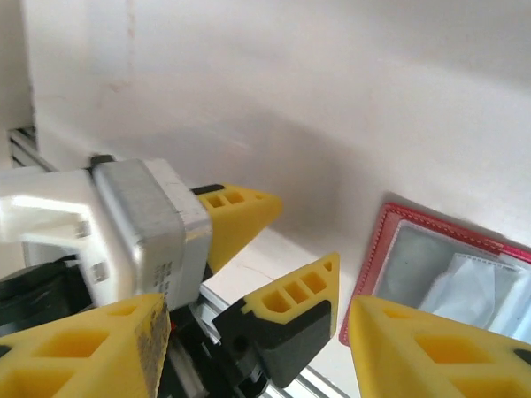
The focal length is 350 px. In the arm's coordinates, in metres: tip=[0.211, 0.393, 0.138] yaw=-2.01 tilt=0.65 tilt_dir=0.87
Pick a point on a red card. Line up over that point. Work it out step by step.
Red card: pixel (392, 214)
Spot straight below the gripper: (395, 190)
Offset right in the image ≈ 0.000 m
Offset up in the image ≈ -0.013 m
Image right, in the arm's axes = (cos(yaw), sin(yaw)) = (cos(-2.01), sin(-2.01)) = (-0.425, -0.905)
Image up, in the arm's axes = (-sin(yaw), cos(yaw)) = (0.905, -0.425)
Move = offset right * image right + offset up * image up = 0.000 * (-0.425, -0.905) + (-0.013) * (0.905, -0.425) = (-0.012, 0.006) m
New position = tip + move = (0.211, 0.393) + (-0.012, 0.006) = (0.199, 0.399) m
Length of the move = sqrt((-0.012)^2 + 0.006^2) = 0.013 m
Lined up before moving (within 0.02 m)? 0.013 < 0.02, so yes
